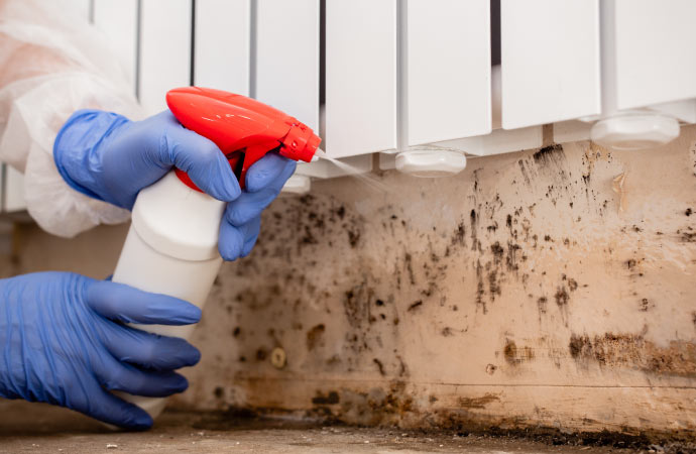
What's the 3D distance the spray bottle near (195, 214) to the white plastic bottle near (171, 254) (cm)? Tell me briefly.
Around 3.1 cm, point to point.

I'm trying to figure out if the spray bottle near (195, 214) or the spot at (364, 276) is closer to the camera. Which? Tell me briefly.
the spray bottle near (195, 214)

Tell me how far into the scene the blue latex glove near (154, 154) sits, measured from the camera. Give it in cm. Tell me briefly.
60.6 cm.

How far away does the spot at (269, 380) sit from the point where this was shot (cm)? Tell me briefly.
75.3 cm.

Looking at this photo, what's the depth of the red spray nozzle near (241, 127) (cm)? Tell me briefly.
About 58.6 cm.

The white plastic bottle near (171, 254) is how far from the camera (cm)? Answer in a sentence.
The camera is 61.8 cm from the white plastic bottle near (171, 254).

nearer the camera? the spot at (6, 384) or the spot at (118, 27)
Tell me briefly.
the spot at (6, 384)

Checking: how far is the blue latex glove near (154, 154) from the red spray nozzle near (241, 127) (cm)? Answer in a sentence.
The distance is about 6.4 cm.

